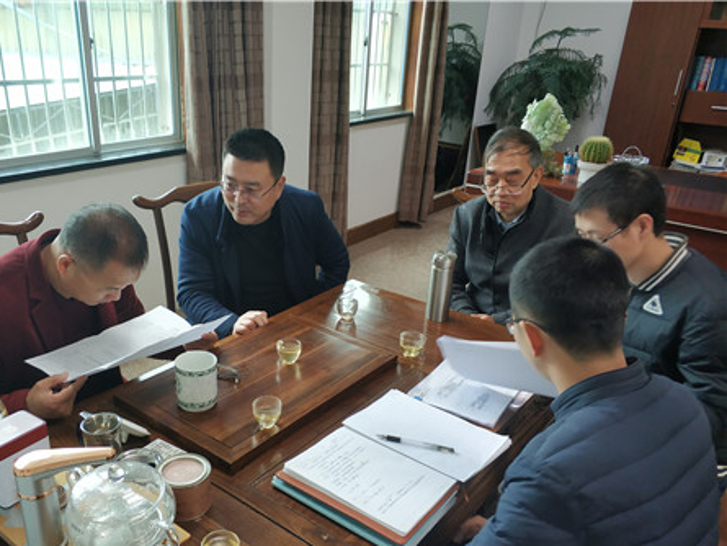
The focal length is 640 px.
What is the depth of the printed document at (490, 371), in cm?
148.8
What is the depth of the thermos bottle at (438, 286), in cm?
187.4
